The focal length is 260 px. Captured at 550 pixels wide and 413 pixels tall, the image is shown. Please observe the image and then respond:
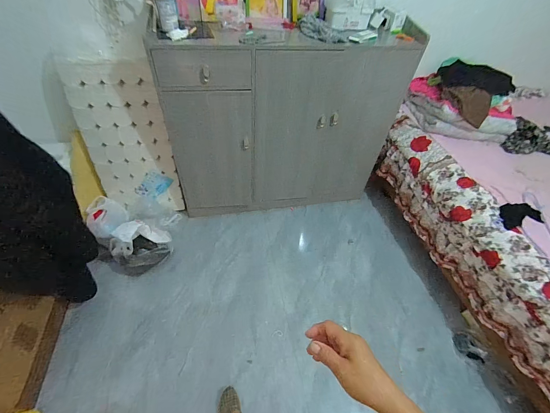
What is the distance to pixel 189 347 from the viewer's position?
1.21 metres

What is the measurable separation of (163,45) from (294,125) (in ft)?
2.23

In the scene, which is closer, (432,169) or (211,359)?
(211,359)

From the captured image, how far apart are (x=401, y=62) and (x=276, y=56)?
0.60 meters

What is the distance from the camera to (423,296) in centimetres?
140.7

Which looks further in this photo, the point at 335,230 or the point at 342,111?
the point at 335,230

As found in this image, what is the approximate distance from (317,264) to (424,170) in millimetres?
787

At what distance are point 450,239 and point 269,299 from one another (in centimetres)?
95.1

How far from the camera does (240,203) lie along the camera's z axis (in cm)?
168.0

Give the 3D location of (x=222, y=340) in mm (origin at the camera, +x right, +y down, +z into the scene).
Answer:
(-241, 615, 1220)

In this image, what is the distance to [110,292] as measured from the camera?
1.29m

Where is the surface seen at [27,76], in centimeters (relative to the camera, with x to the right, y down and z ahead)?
(-124.4, -65.3, 132.9)

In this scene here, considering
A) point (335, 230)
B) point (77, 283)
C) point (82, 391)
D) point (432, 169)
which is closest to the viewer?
point (82, 391)

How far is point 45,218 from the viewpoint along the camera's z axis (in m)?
1.18

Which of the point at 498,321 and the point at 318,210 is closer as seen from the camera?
the point at 498,321

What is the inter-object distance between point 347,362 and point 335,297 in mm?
1124

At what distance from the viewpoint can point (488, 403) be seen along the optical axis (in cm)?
114.6

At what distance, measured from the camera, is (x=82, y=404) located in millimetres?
1046

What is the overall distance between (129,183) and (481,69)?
2.33m

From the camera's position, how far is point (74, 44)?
51.39 inches

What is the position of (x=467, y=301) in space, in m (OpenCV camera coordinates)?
(0.922, 0.452, 1.266)

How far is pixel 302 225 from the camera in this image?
1.73 metres

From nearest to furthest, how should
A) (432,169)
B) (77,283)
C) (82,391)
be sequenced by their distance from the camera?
(82,391) → (77,283) → (432,169)
